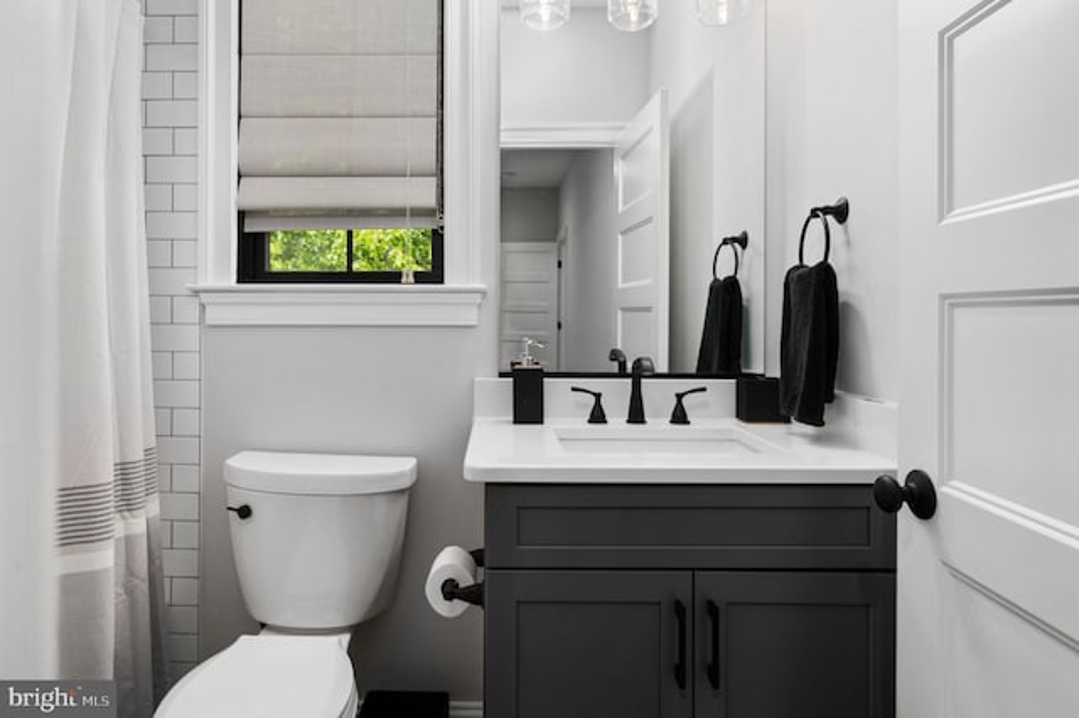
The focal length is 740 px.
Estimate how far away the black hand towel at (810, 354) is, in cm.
155.9
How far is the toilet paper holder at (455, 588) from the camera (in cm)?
139.5
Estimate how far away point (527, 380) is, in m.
1.812
